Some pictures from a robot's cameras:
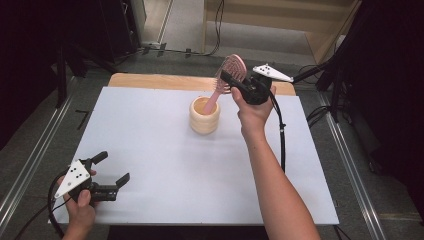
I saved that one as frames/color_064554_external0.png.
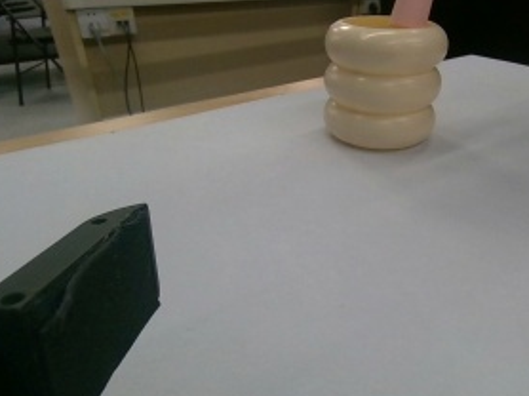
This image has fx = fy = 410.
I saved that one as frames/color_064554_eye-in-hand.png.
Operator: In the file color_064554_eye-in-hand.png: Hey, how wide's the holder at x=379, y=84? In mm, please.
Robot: 99
